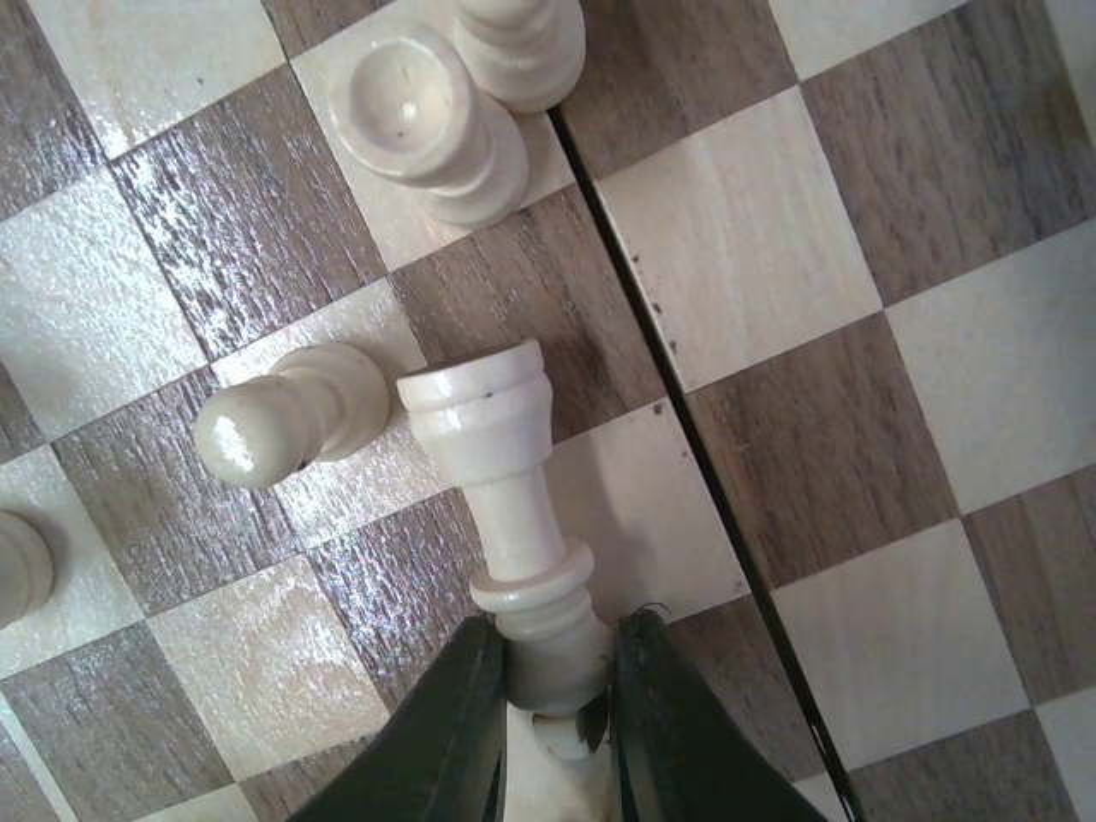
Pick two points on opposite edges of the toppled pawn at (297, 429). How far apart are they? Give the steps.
Real size ≈ 1.1 cm
Edge pixels: (270, 374), (313, 460)
Size in pixels = √((313 − 270)² + (460 − 374)²) = 96 px
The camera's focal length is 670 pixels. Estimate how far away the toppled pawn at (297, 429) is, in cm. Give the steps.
Depth = focal length × real size / size in pixels = 670 × 1.1 / 96 = 7.7 cm
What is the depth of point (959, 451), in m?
0.089
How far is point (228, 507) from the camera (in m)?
0.100
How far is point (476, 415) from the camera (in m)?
0.076
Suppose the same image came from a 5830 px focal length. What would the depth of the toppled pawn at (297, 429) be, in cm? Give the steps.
Depth = focal length × real size / size in pixels = 5830 × 1.1 / 96 = 66.8 cm
